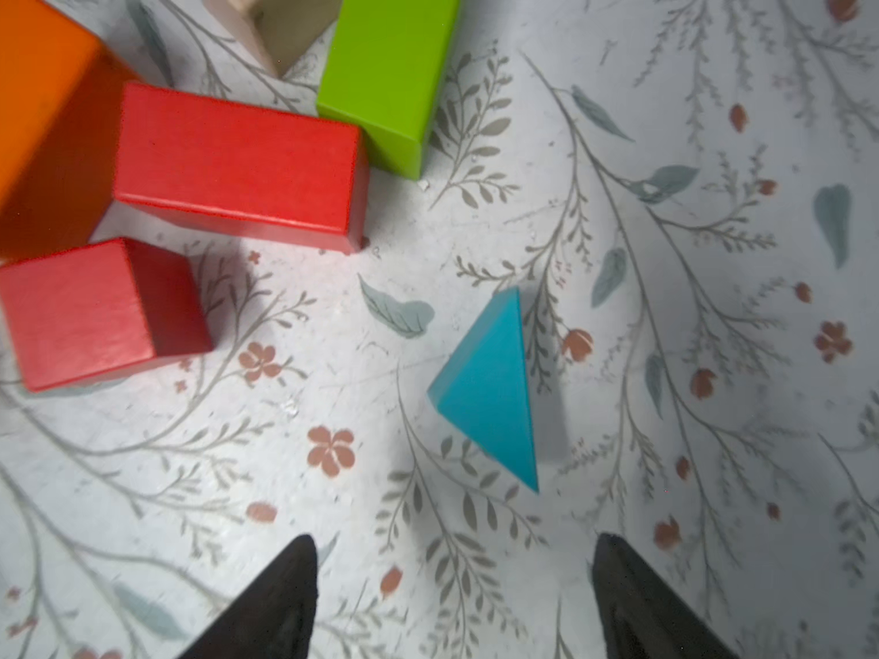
Q1. wrist view, how much up or down to line the jaws with the teal block at (x=481, y=386)?
A1. Moving 2.9 centimeters up aligns it.

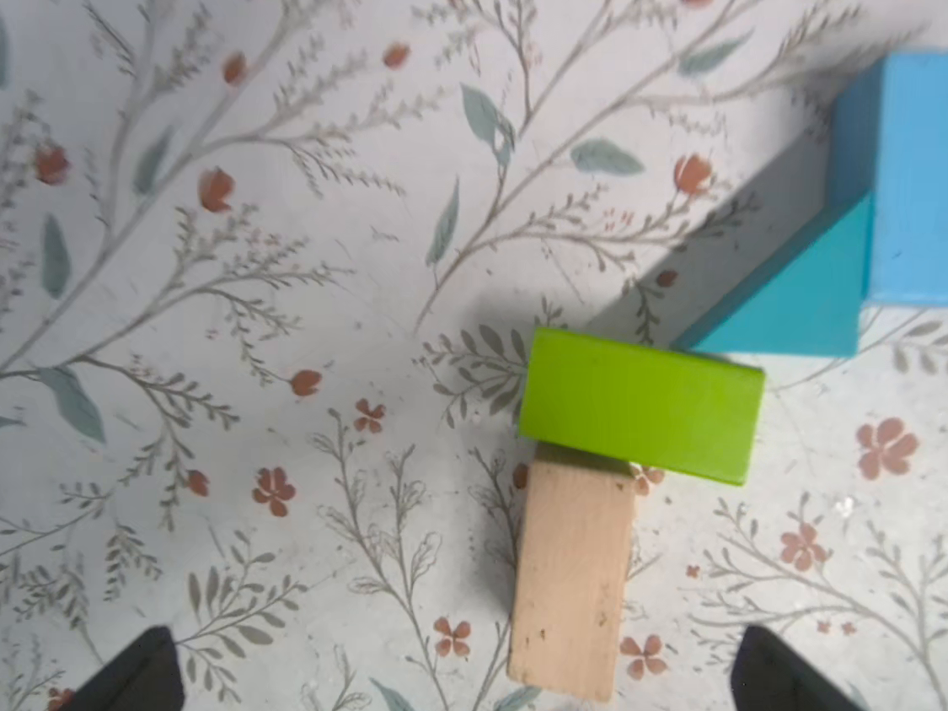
Q2. wrist view, how much up or down to line the jaws with the blue block at (x=922, y=117)?
A2. Moving 7.0 centimeters up aligns it.

